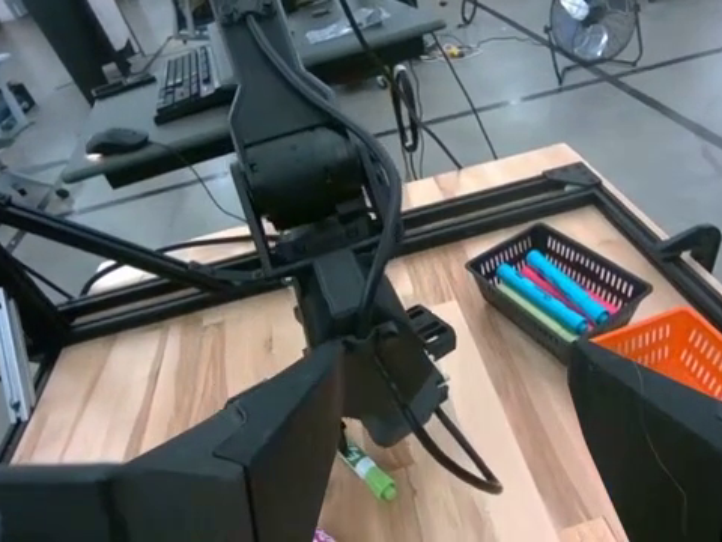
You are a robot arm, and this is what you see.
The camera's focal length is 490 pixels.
**Question:** After a horizontal flip of the picture, which one should I tell a viewer is the rightmost, the light blue marker near 555,277 or the green marker near 379,482?
**Answer:** The green marker.

**Question:** If the light blue marker near 555,277 slid steadily rightward across the picture while the green marker near 379,482 stayed put, would their side-to-side gap shrink at first?
**Answer:** No.

